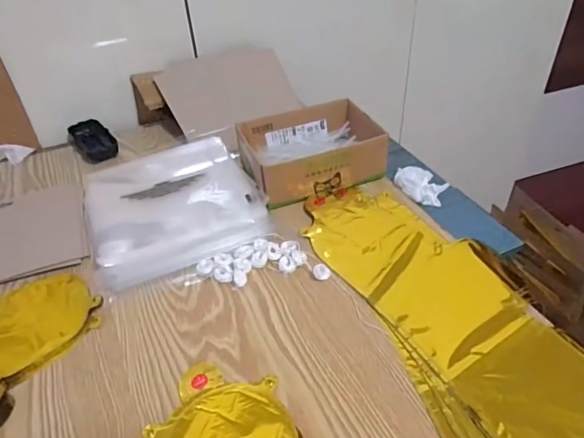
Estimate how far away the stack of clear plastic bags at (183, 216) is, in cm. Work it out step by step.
Endpoints: (92, 256), (265, 198)
Actual size ~ 25.2 cm
Apparent size = sqrt((265 - 92)**2 + (256 - 198)**2) = 182 px
Focal length ~ 460 px
Distance from the camera = focal length * actual size / apparent size = 460 * 25.2 / 182 = 63.7 cm
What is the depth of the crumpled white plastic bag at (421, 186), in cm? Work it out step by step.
Endpoints: (397, 168), (446, 189)
Actual size ~ 7.4 cm
Apparent size = sqrt((446 - 397)**2 + (189 - 168)**2) = 53 px
Distance from the camera = focal length * actual size / apparent size = 460 * 7.4 / 53 = 64.2 cm
